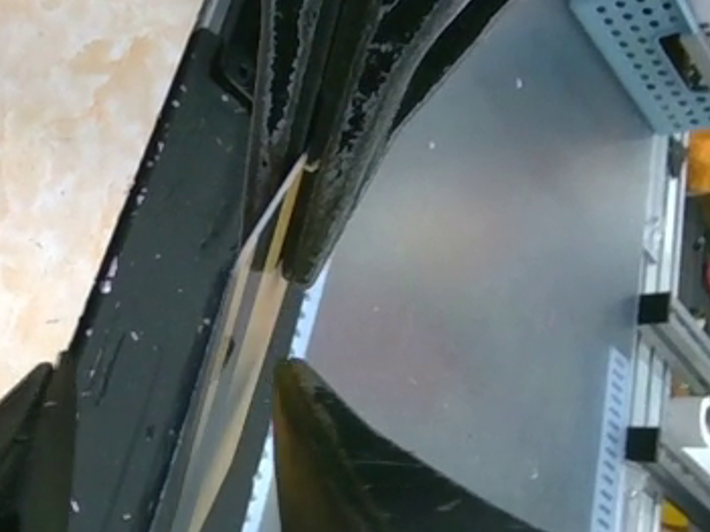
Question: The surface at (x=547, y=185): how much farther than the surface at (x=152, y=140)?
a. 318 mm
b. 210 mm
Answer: a

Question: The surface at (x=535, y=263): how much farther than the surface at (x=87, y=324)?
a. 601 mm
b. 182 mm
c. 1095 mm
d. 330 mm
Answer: d

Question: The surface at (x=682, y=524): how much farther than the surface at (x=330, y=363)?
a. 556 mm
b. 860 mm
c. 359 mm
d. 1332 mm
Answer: c

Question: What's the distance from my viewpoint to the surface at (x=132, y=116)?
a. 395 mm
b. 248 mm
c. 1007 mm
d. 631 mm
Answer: a

